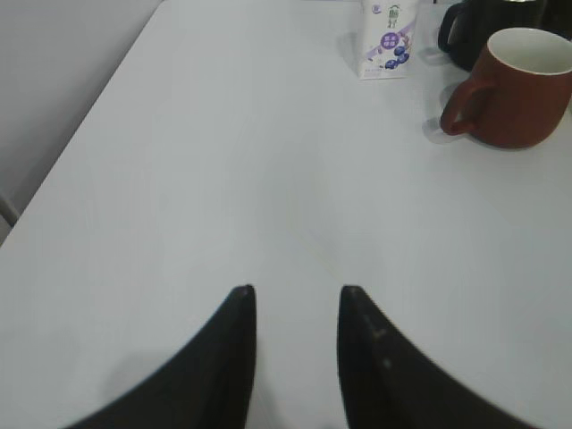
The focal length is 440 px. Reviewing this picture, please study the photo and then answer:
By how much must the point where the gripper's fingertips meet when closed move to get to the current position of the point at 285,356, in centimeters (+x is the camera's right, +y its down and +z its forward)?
(-0.3, 6.9, 17.2)

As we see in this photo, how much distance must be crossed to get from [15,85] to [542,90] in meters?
0.51

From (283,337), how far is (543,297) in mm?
188

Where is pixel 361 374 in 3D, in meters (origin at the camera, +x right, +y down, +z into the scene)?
(0.015, 0.035, 0.089)

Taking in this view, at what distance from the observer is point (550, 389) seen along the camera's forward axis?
274 mm

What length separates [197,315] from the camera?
0.31 m

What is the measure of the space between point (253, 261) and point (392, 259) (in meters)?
0.11

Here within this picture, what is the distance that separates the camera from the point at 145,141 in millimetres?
443

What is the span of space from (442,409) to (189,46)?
571mm

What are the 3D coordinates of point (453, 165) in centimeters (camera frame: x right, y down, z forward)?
(15.5, -3.0, 40.9)

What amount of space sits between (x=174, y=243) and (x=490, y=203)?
0.875 feet

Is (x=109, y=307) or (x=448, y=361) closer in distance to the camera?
(x=448, y=361)

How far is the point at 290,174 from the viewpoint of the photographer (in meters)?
0.41

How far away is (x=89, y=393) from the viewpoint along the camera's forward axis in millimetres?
280

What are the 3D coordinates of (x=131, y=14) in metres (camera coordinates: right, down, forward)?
(-0.211, -0.251, 0.605)

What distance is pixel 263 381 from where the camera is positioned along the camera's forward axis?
0.925ft

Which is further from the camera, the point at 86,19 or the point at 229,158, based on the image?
the point at 86,19

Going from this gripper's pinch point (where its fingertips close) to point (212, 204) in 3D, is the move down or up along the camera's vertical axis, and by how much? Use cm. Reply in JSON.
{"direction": "up", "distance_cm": 3.0}

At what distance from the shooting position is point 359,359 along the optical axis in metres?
0.09

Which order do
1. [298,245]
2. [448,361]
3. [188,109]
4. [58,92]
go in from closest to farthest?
[448,361] < [298,245] < [188,109] < [58,92]

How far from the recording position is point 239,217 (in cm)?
37.3

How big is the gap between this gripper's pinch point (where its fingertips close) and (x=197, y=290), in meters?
0.22

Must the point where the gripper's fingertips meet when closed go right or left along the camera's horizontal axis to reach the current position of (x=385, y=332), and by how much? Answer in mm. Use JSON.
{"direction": "right", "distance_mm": 18}

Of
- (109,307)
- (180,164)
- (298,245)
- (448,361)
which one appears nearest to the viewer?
(448,361)

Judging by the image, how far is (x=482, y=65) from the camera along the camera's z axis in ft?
1.30

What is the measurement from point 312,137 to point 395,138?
0.270 feet
